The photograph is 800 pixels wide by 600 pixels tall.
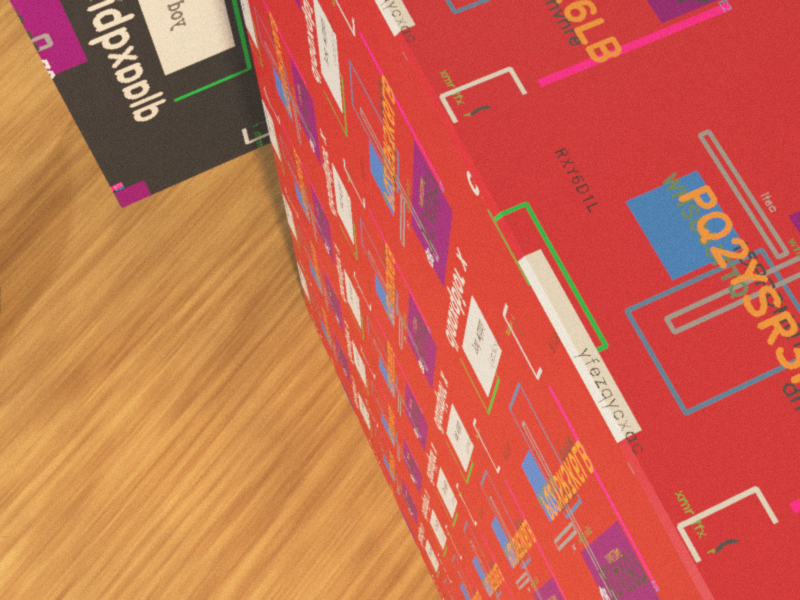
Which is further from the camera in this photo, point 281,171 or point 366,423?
point 366,423

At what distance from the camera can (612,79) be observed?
0.131 meters

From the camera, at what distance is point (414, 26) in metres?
0.133

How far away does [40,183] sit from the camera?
0.470m

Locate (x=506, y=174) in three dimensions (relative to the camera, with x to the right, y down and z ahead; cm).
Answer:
(1.2, -1.5, 12.6)

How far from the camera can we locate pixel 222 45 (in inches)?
15.72

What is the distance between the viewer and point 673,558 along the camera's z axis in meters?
0.114

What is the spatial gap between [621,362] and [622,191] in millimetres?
21

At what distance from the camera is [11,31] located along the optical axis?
49.8 cm

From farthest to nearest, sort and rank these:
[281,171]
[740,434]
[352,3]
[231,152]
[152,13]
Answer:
1. [231,152]
2. [152,13]
3. [281,171]
4. [352,3]
5. [740,434]

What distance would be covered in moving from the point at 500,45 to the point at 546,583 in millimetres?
99

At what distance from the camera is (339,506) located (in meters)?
0.420

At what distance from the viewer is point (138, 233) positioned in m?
0.461

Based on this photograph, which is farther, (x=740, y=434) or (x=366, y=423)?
(x=366, y=423)

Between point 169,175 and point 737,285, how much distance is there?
1.209 feet

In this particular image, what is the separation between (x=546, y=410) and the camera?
0.455 feet

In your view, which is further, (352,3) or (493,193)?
(352,3)

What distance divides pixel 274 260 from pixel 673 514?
357mm

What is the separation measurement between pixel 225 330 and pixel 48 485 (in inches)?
3.61

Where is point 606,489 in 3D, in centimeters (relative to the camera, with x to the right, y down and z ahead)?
(2.4, 2.2, 12.7)

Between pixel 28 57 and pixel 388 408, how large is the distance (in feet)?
0.931

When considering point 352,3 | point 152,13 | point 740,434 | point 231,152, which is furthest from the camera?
point 231,152

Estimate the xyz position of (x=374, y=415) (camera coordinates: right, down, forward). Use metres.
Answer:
(-0.008, 0.038, 0.360)
